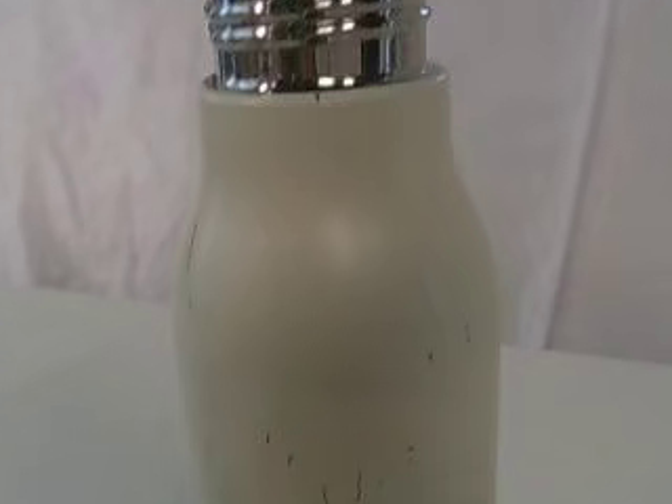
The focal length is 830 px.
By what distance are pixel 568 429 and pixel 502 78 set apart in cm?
21.3

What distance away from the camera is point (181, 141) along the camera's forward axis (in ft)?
1.979

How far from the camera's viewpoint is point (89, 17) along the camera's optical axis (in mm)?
596

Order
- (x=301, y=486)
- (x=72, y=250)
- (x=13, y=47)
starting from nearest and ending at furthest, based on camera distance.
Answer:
(x=301, y=486), (x=13, y=47), (x=72, y=250)

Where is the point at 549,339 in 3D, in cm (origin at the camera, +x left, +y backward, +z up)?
(-13.8, -54.4, -5.7)

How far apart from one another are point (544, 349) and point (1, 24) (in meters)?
0.464

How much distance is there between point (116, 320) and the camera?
22.05 inches

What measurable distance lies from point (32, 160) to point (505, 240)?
37.8 cm

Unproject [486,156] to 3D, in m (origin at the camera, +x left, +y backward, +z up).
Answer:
(-0.093, -0.522, 0.059)

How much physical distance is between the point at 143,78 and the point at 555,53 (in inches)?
11.27

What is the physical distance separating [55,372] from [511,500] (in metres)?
0.281

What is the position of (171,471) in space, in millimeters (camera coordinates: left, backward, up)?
(79, -388, -105)

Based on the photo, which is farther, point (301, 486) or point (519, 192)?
point (519, 192)

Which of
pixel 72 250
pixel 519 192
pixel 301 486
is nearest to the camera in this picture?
pixel 301 486

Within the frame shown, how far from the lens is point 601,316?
52.8 centimetres

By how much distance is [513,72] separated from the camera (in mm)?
500

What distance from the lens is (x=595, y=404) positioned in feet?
1.417

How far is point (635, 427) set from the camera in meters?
0.408

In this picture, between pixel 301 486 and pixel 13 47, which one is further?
pixel 13 47

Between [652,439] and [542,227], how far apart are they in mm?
165

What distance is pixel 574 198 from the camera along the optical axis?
510mm

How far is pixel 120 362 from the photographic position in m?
0.498
